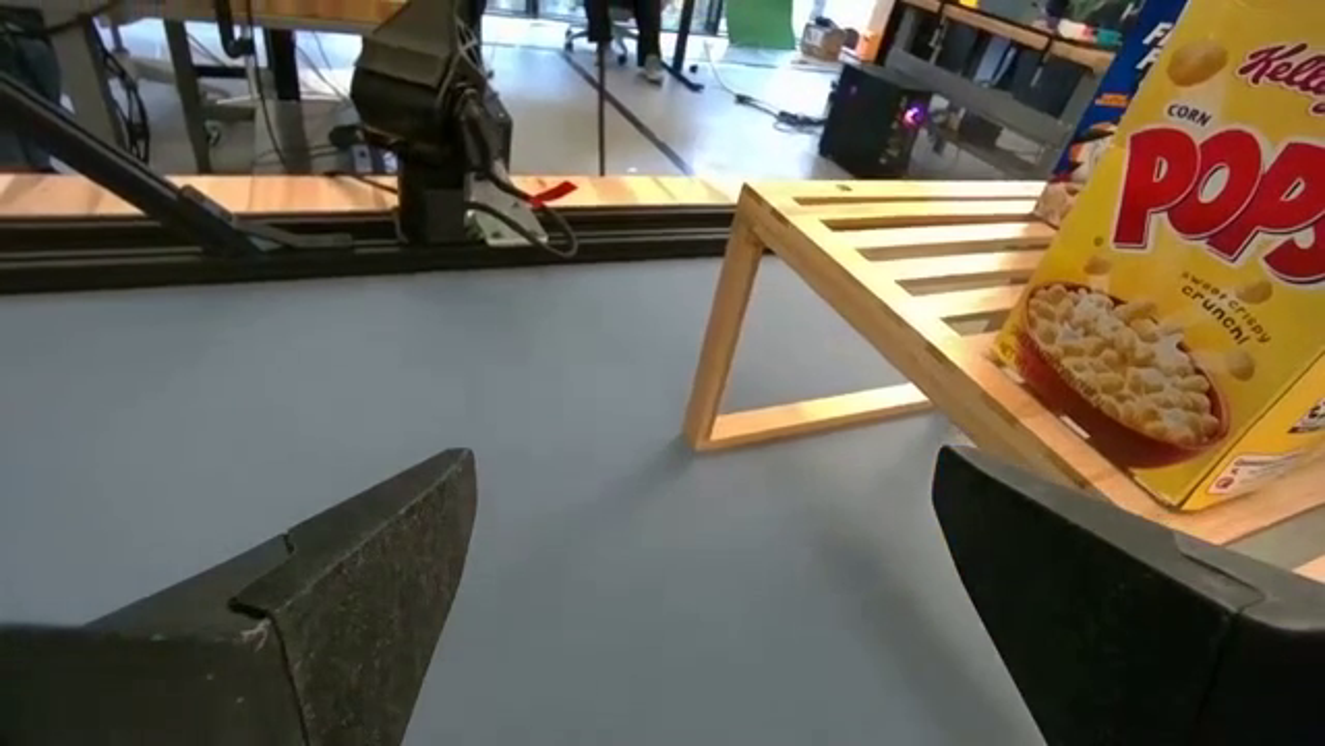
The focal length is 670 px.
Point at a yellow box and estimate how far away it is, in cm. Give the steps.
Location: (1162, 338)
Endpoints: (1160, 56), (1160, 498)
Apparent span = 498 - 56 = 442 px
Physical span: about 11.5 cm
Distance from the camera = focal length * physical span / apparent span = 670 * 11.5 / 442 = 17.4 cm
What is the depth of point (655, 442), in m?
0.409
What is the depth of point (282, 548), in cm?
7.2
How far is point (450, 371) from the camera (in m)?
0.430
